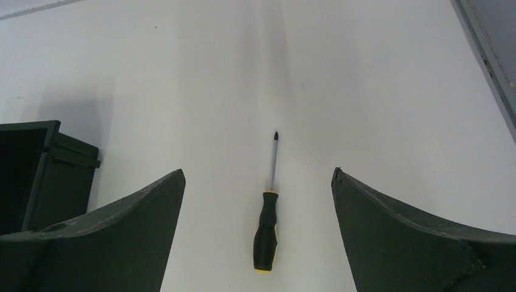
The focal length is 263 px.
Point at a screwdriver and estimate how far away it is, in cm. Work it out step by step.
Pixel: (270, 201)
Edges: (262, 270), (277, 132)
Apparent size = √((277 − 262)² + (270 − 132)²) = 139 px
Physical size ≈ 15.5 cm
Distance from the camera = focal length × physical size / apparent size = 263 × 15.5 / 139 = 29.3 cm
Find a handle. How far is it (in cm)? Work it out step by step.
Pixel: (266, 233)
Edges: (260, 271), (274, 191)
Apparent size = √((274 − 260)² + (271 − 191)²) = 81 px
Physical size ≈ 8.2 cm
Distance from the camera = focal length × physical size / apparent size = 263 × 8.2 / 81 = 26.6 cm
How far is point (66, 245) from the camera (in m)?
0.06
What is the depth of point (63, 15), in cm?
45.8
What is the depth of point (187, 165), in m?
0.33
